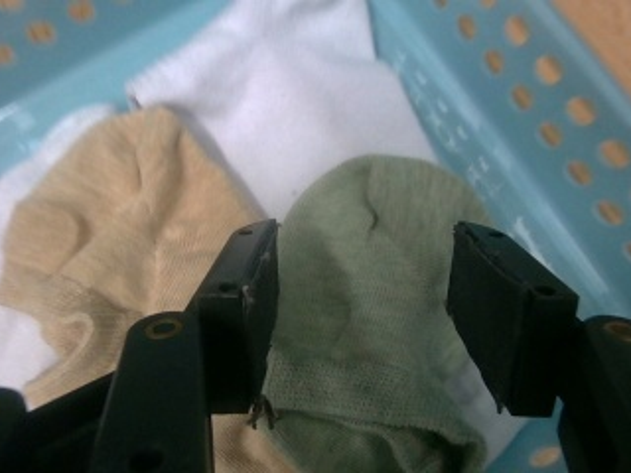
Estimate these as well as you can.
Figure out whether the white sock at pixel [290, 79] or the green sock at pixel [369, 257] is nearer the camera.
The green sock
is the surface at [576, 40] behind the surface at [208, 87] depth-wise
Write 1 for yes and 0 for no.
0
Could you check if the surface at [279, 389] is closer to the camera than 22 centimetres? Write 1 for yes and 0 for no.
1
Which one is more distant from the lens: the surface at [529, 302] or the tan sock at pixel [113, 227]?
The tan sock at pixel [113, 227]
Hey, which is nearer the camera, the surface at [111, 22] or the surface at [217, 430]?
The surface at [217, 430]
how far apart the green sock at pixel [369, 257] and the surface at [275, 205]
4.0 centimetres
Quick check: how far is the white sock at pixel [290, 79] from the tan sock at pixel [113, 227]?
7.3 centimetres
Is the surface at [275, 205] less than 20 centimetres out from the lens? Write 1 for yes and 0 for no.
1
